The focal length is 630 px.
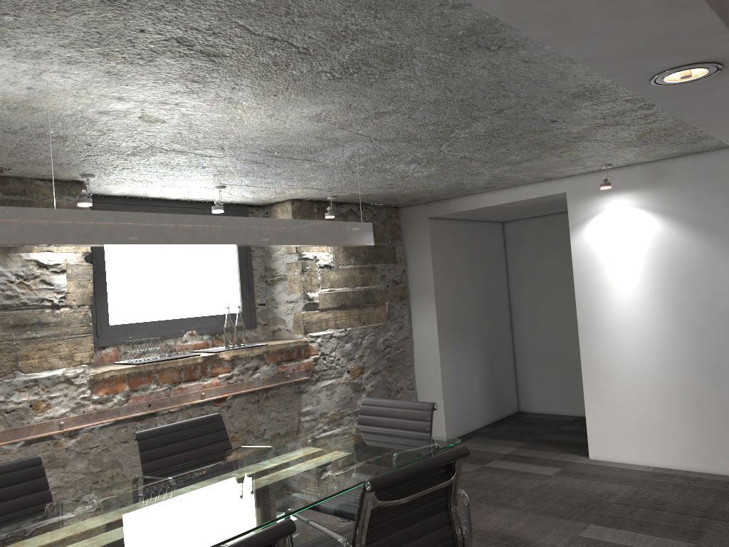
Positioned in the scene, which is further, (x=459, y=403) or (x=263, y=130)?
(x=459, y=403)

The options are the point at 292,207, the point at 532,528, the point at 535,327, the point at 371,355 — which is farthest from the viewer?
the point at 535,327

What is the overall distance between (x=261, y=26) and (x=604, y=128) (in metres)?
2.18

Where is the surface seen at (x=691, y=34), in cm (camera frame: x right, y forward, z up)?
(86, 166, 63)

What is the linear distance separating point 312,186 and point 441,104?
6.14 ft

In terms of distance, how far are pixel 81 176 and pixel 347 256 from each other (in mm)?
2329

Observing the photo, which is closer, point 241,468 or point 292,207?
point 241,468

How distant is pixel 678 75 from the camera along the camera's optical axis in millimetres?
2050

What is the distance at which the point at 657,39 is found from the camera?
168 centimetres

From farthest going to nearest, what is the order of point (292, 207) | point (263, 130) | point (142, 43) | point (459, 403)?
point (459, 403) → point (292, 207) → point (263, 130) → point (142, 43)

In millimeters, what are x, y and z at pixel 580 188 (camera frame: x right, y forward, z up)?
(1627, 4755, 641)

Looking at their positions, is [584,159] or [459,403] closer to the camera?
[584,159]

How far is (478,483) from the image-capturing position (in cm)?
441

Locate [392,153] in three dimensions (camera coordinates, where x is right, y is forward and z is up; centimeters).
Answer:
(16, 349, 66)

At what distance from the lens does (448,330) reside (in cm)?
578

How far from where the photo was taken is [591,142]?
3.61 meters

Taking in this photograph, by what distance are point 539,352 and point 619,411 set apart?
1.86 meters

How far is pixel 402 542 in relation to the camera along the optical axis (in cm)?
210

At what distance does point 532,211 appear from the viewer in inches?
236

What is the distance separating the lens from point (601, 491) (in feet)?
13.3

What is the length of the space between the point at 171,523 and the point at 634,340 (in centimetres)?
359

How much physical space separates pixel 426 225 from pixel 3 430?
3.67 meters

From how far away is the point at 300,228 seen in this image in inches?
109
